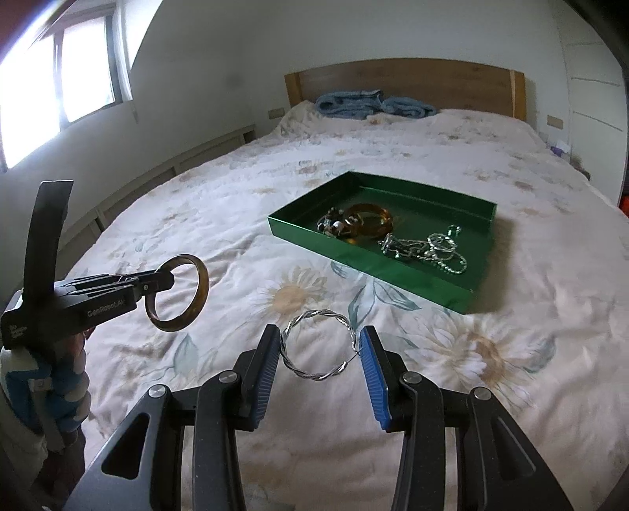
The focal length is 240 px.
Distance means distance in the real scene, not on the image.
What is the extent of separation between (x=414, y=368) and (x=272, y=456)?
0.134 meters

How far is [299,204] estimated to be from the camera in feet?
1.325

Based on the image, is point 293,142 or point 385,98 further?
point 385,98

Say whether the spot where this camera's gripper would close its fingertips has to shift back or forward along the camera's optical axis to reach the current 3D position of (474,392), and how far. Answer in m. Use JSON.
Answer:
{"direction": "back", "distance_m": 0.067}

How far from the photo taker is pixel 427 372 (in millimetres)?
172

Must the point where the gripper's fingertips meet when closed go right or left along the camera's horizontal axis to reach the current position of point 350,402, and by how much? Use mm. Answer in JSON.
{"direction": "right", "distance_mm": 22}

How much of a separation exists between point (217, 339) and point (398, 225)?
0.292 meters

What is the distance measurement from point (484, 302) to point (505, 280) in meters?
0.050

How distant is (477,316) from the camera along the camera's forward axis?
200mm

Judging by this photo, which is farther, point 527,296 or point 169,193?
point 169,193

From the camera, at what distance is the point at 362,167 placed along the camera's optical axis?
57.9 cm

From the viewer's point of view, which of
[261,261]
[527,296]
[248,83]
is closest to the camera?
[527,296]

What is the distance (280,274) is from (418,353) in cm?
18.7

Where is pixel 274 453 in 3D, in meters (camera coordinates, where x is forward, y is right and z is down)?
(0.141, -0.035, 0.140)

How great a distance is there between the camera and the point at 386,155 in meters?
0.651

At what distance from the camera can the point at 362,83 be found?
4.499 feet

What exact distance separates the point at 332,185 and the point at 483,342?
375 mm

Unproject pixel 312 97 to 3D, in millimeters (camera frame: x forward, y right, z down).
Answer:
(1580, -62, -1351)

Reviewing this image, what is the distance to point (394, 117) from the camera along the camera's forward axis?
1194mm

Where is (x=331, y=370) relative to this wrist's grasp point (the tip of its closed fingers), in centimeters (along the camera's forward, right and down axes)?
(6.4, 0.9, 5.0)

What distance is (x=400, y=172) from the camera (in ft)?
1.710

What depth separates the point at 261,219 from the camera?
0.433 meters

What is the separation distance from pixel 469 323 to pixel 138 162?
1.684 metres

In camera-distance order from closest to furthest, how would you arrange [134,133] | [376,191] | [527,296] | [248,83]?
[527,296] → [376,191] → [134,133] → [248,83]

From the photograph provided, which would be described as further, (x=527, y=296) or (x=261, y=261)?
(x=261, y=261)

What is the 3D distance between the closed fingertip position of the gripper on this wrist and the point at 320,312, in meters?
0.117

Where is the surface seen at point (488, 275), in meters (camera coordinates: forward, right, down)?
(0.235, 0.197, 0.008)
